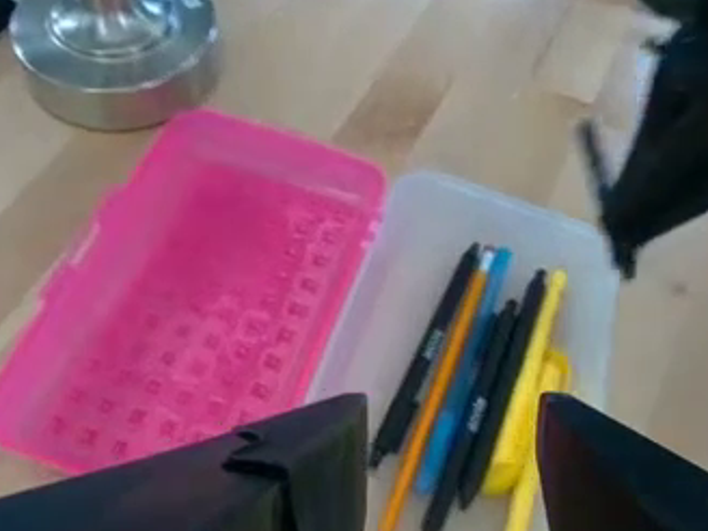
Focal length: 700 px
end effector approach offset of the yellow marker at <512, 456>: 0.20 m
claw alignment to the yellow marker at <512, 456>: 0.06 m to the right, 0.13 m down
